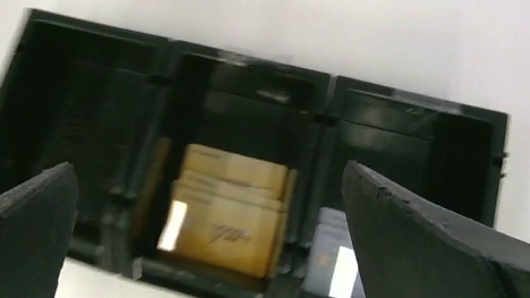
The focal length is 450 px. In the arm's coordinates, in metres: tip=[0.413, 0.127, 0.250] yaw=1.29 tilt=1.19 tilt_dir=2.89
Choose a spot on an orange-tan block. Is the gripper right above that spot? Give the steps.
Orange-tan block: at (227, 206)
Spot straight below the gripper: (235, 223)
Offset right in the picture ≈ -0.007 m
Offset up in the picture ≈ 0.015 m
Picture right, in the arm's axes = (cos(yaw), sin(yaw)) = (cos(1.29), sin(1.29)) = (0.277, 0.961)
Picture up, in the arm's axes = (-sin(yaw), cos(yaw)) = (-0.961, 0.277)
Move = offset right × picture right + offset up × picture up = -0.007 × (0.277, 0.961) + 0.015 × (-0.961, 0.277) = (-0.016, -0.003) m
Target = tip + move = (0.413, 0.127) + (-0.016, -0.003) = (0.397, 0.124) m
Length of the move = √((-0.016)² + (-0.003)²) = 0.016 m
Lined up (within 0.02 m)? 0.016 < 0.02, so yes
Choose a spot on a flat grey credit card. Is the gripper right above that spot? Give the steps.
Flat grey credit card: at (338, 263)
Spot straight below the gripper: (235, 223)
Offset right in the picture ≈ 0.081 m
Offset up in the picture ≈ -0.031 m
Picture right, in the arm's axes = (cos(yaw), sin(yaw)) = (cos(1.29), sin(1.29)) = (0.277, 0.961)
Picture up, in the arm's axes = (-sin(yaw), cos(yaw)) = (-0.961, 0.277)
Move = offset right × picture right + offset up × picture up = 0.081 × (0.277, 0.961) + (-0.031) × (-0.961, 0.277) = (0.052, 0.069) m
Target = tip + move = (0.413, 0.127) + (0.052, 0.069) = (0.465, 0.196) m
Length of the move = √(0.052² + 0.069²) = 0.086 m
Lined up (within 0.02 m)? 0.086 ≥ 0.02, so no
